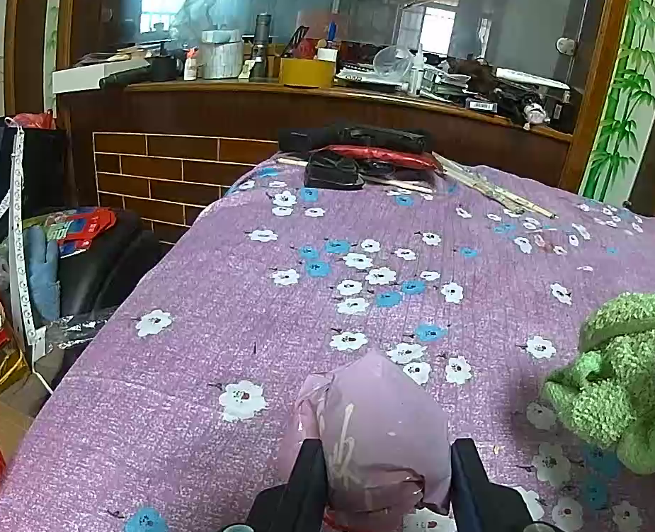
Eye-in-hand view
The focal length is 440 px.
From the camera, how far is the surface at column 646, row 116? I need it in cm. Answer in JSON. -> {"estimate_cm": 80.2}
Which of these is closer to the viewer: the surface at column 202, row 423 or the surface at column 156, row 313? Answer in JSON. -> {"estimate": "surface at column 202, row 423"}
Estimate how far from the lens the surface at column 254, row 95 is. I need it in cm. Answer in JSON. -> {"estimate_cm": 79.9}
Which is further into the scene, the surface at column 593, row 409 or the surface at column 407, row 365? Answer in JSON. -> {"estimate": "surface at column 407, row 365"}
What's the length of the vector from the surface at column 190, row 258 to the surface at column 407, row 365? I need it in cm. Answer in JSON. -> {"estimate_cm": 18.2}
quick q: the surface at column 190, row 258 under 57cm from the cam? Answer in JSON. -> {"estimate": true}
